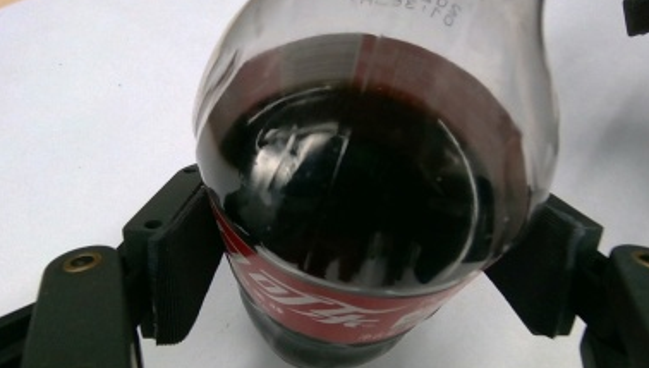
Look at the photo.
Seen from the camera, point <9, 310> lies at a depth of 5 in.
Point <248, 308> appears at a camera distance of 6 in.
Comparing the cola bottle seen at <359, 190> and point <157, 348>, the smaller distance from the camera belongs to the cola bottle seen at <359, 190>.
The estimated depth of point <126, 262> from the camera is 3 in.
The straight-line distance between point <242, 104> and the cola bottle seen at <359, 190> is 1 in.
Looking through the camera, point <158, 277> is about 3 in away.
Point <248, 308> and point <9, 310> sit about 4 in from each other.
